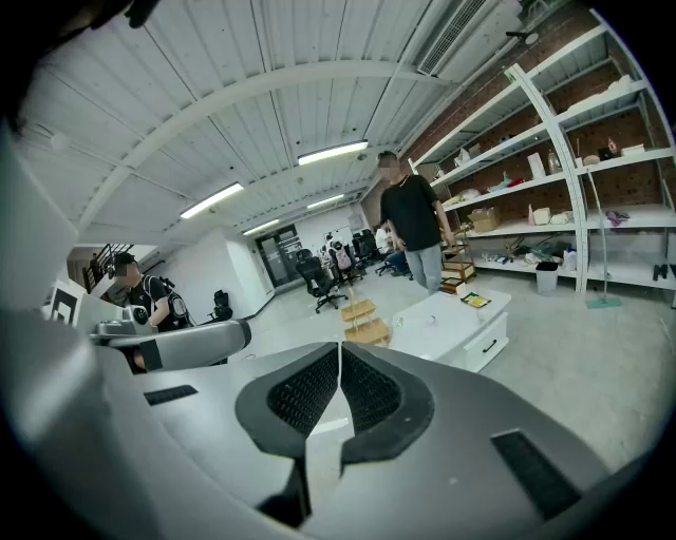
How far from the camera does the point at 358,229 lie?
541.4 cm

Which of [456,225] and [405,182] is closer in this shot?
[405,182]

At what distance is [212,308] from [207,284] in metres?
0.69

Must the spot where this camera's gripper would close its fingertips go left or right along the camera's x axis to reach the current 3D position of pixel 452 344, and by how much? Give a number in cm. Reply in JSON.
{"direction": "right", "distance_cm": 52.0}

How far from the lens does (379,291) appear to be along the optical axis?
9.208 feet

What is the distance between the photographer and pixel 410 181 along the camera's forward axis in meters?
1.20

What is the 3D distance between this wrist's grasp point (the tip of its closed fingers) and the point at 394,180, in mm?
1491

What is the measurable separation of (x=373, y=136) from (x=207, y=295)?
18.570 feet

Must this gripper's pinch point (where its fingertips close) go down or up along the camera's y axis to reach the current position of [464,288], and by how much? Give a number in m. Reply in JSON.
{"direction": "down", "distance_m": 0.120}

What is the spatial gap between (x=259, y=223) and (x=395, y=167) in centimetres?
460.8

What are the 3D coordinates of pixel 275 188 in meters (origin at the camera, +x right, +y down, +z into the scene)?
(-1.561, -1.787, 3.411)

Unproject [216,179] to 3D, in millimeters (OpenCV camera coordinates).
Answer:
(-2142, -1440, 2133)

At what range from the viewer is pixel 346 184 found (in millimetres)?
4872

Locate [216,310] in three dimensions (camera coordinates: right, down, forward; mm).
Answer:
(-3245, 1215, 3436)

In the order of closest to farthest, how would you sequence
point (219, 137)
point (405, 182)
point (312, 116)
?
point (405, 182) → point (219, 137) → point (312, 116)

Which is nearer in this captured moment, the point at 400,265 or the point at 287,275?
the point at 400,265

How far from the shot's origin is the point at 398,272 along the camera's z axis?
10.641 ft

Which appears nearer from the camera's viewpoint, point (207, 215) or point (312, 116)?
point (312, 116)

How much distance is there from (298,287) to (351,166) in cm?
410.4

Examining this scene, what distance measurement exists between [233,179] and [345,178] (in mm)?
3107

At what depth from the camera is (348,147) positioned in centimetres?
224.1

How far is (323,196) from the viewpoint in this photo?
15.914ft

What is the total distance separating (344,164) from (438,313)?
12.615ft

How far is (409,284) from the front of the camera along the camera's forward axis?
8.480 ft

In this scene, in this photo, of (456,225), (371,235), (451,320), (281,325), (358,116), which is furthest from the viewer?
(371,235)

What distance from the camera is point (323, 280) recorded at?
2.74 m

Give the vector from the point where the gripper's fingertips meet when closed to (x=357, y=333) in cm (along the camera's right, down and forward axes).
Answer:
(10.8, 38.4, 83.8)
